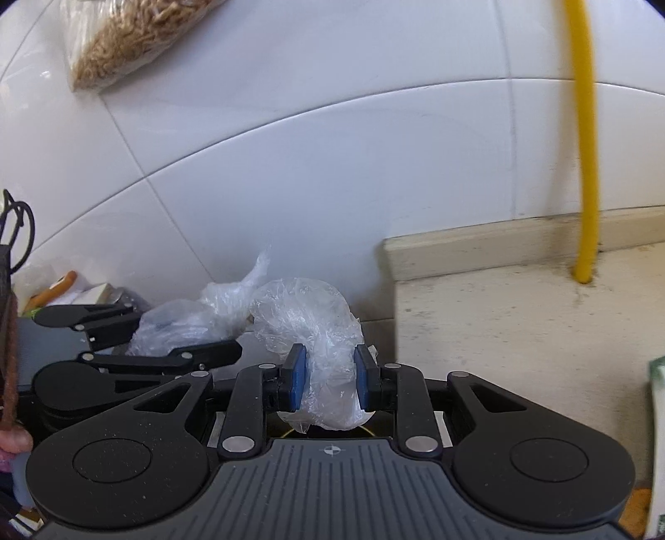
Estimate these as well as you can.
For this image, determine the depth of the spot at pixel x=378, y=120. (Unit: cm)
Its depth is about 20.4 cm.

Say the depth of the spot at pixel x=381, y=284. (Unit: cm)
That's 32.3 cm.

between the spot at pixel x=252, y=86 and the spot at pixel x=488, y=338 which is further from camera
I'd go with the spot at pixel x=488, y=338.

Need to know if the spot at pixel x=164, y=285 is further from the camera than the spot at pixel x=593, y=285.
Yes

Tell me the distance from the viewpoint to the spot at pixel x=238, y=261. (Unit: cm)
Maybe 32.4 cm.

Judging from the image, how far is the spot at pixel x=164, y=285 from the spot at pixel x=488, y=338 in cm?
Around 38.0 cm.

